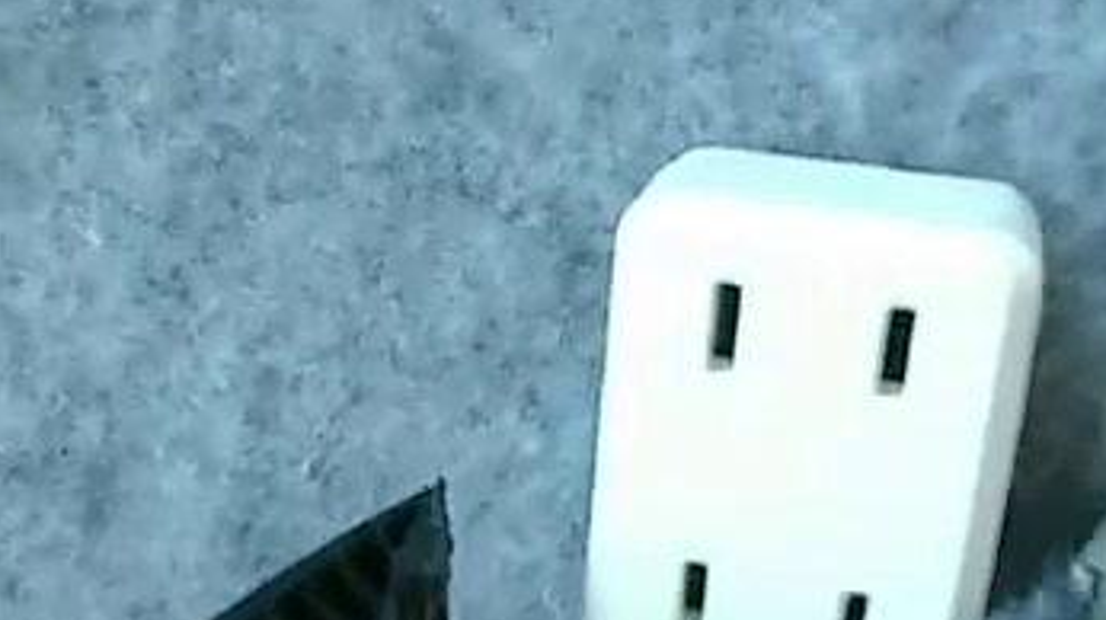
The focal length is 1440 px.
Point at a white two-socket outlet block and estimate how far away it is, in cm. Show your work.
Position in the image: (819, 359)
Endpoints: (597, 480), (997, 528)
Apparent span = √((997 − 597)² + (528 − 480)²) = 403 px
Real span ≈ 2.9 cm
Depth = focal length × real span ÷ apparent span = 1440 × 2.9 ÷ 403 = 10.4 cm
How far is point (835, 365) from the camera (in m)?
0.102
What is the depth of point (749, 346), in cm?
10.3
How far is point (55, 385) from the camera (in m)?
0.145
